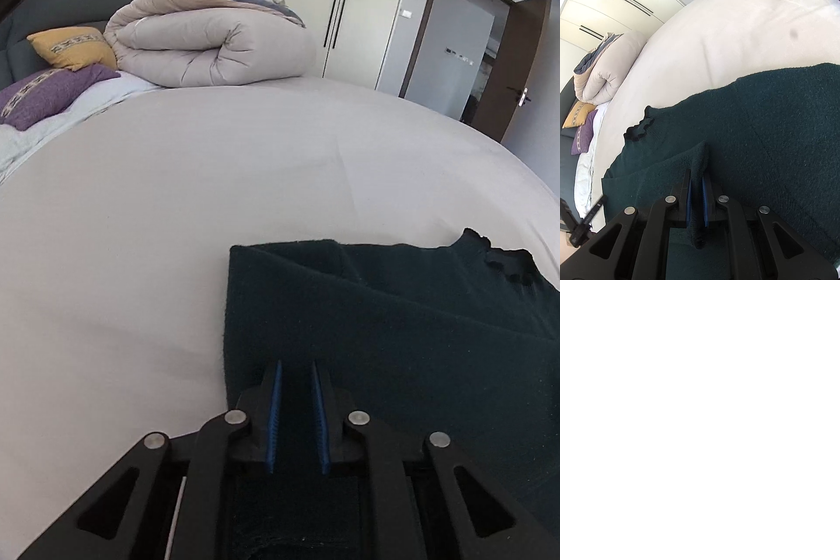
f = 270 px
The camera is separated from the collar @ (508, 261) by 18.0 cm.
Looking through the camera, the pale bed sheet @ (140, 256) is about 16.2 cm away.
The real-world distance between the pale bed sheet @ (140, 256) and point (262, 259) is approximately 8.8 cm.
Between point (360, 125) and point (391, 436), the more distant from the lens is point (360, 125).
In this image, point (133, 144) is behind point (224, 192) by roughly 7.5 cm.
